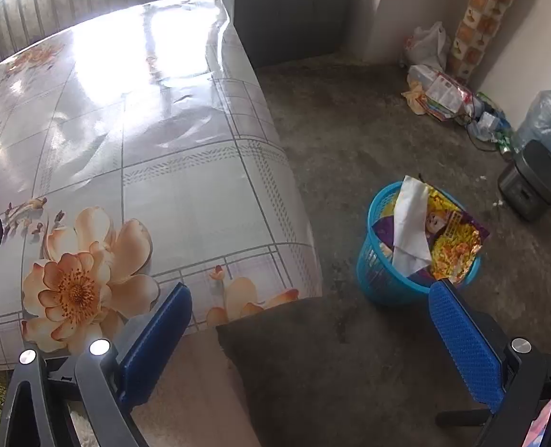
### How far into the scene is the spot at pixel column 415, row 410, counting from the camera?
51.5 cm

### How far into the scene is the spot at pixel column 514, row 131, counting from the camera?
105.2 cm

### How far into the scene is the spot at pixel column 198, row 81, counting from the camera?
28.9 cm

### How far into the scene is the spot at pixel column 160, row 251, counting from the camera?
18.4 cm

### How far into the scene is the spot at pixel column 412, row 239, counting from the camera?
50.0 cm

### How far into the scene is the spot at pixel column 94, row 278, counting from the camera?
16.8 cm

